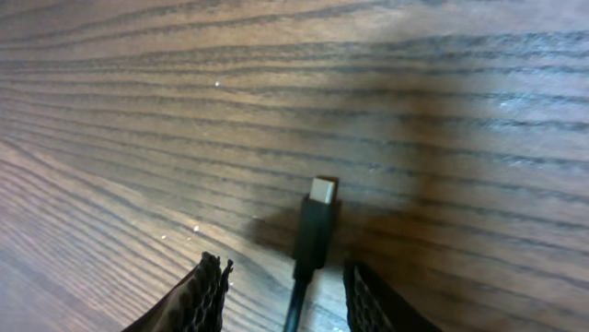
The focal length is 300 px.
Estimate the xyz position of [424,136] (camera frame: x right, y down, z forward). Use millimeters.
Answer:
(38, -8, 85)

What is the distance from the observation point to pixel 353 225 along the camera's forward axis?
0.10 meters

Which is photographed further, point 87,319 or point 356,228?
point 87,319

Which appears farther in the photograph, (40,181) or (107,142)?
(40,181)

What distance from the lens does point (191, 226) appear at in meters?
0.12

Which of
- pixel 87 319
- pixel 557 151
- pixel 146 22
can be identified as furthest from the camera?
pixel 87 319

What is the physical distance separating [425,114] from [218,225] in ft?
0.28

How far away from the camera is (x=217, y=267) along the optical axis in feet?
0.28

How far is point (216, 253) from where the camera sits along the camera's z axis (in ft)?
0.39

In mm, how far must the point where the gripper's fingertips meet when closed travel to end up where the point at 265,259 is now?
19

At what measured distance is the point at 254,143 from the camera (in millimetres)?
107

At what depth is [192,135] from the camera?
0.385 feet

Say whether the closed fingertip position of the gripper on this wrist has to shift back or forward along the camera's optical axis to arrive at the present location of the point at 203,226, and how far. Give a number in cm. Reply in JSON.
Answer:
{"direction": "forward", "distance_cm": 2.6}

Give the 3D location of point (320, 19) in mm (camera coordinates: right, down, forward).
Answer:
(9, -45, 93)

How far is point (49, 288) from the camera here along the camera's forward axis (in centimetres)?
17.2

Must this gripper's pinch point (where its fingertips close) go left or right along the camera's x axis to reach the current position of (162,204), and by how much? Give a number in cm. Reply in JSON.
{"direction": "left", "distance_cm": 5.6}

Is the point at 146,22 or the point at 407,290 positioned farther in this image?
the point at 146,22

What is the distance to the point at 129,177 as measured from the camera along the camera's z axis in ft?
0.44

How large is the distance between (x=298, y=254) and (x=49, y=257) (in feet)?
0.52

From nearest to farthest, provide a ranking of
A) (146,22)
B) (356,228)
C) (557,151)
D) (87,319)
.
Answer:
(557,151) < (356,228) < (146,22) < (87,319)

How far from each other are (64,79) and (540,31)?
0.611 feet

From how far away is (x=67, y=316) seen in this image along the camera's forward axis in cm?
16.8

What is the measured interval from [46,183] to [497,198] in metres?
0.21

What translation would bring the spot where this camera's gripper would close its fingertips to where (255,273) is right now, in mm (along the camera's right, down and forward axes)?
(-14, 7, 19)

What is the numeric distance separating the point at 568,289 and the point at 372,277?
1.95 inches

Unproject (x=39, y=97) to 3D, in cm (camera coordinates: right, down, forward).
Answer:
(-13.2, -3.5, 15.4)

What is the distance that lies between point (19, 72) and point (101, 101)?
6.5cm
